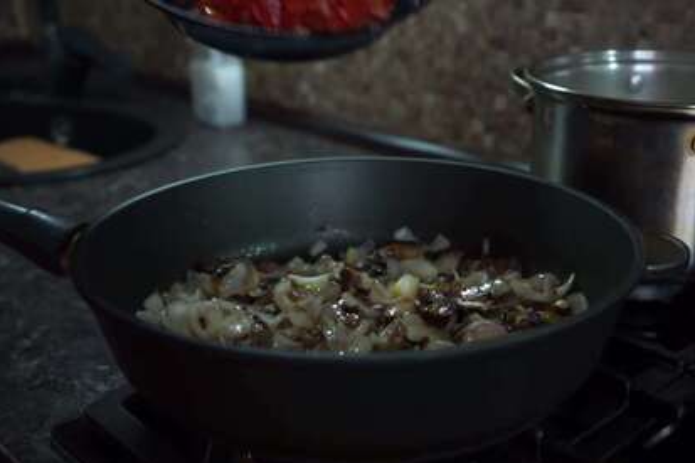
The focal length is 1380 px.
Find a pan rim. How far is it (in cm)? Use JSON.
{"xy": [367, 357], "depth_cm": 61.7}
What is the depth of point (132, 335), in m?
0.65
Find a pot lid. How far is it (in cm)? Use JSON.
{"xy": [673, 81], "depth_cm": 90.1}
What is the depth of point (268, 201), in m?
0.89
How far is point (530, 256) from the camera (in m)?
0.87
